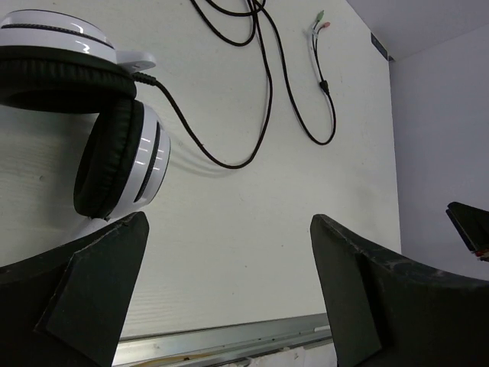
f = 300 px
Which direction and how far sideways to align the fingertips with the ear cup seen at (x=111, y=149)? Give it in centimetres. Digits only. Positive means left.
+8.1
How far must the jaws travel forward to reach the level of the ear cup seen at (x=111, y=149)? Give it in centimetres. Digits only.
6.4
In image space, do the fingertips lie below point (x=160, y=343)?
no
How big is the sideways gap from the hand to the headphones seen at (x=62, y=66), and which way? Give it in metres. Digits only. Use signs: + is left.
+0.106
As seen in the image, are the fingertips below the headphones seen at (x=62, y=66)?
yes
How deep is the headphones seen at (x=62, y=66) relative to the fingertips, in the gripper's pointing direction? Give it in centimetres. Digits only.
9.3
